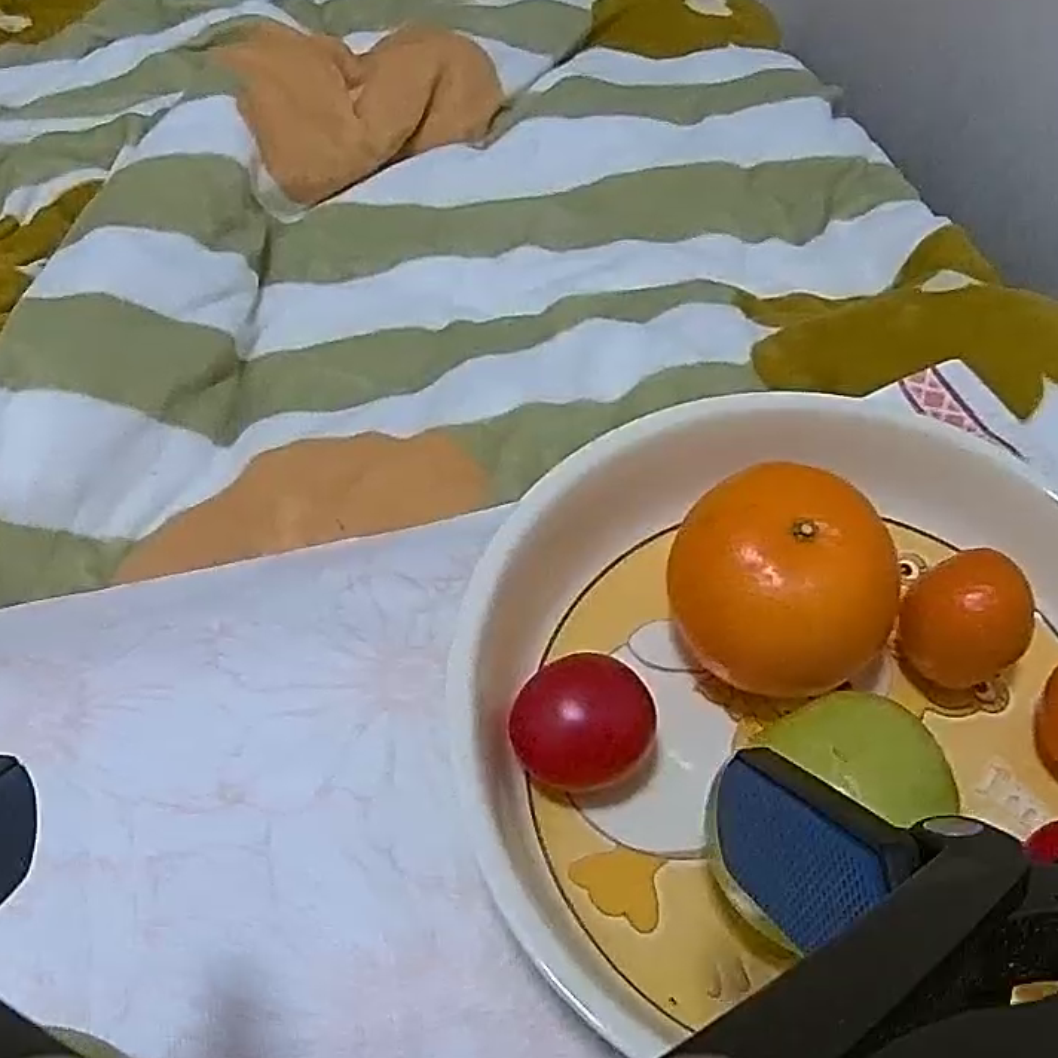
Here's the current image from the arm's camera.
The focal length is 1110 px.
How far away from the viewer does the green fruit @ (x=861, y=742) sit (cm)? 20.1
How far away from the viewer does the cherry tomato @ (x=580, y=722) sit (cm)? 23.6
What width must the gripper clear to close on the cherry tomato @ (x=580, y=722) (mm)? 32
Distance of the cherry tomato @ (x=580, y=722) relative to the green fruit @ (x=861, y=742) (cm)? 6.2
